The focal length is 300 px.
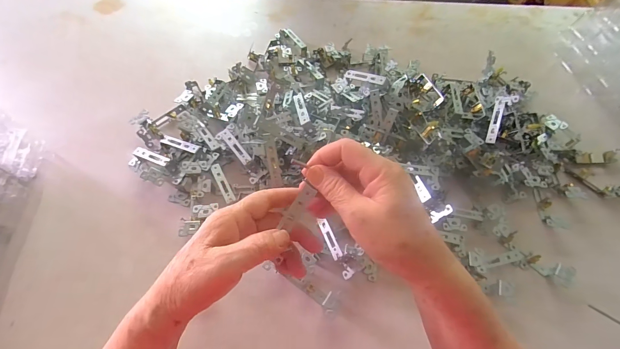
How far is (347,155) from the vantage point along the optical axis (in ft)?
0.862

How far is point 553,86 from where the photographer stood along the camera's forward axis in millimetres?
614

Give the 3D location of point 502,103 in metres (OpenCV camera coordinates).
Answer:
(0.300, -0.110, 0.470)

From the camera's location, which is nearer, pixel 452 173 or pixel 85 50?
pixel 452 173

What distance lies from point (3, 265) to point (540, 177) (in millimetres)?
755

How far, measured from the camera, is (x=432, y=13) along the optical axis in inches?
28.21

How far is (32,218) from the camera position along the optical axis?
421 mm

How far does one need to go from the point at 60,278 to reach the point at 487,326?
0.482 meters

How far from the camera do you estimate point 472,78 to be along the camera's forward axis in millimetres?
577

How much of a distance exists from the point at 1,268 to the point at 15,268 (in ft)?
0.042

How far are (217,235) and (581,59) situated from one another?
0.755 m

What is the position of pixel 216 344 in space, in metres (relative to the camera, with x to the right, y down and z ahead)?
(-0.108, 0.197, 0.351)

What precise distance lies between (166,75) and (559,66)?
0.810 meters

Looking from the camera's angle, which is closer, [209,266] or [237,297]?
[209,266]

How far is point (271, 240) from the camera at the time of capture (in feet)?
0.843

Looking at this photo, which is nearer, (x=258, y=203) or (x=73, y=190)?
(x=258, y=203)

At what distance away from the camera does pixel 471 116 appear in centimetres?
49.3

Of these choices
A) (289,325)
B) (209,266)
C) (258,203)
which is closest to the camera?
(209,266)

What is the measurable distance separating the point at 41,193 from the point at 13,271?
112 millimetres

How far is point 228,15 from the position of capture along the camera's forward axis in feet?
2.191

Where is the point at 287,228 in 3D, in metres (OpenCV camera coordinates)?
(-0.021, 0.050, 0.279)

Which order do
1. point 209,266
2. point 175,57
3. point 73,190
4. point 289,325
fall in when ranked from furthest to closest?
point 175,57 → point 73,190 → point 289,325 → point 209,266

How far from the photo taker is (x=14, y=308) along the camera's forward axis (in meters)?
0.361
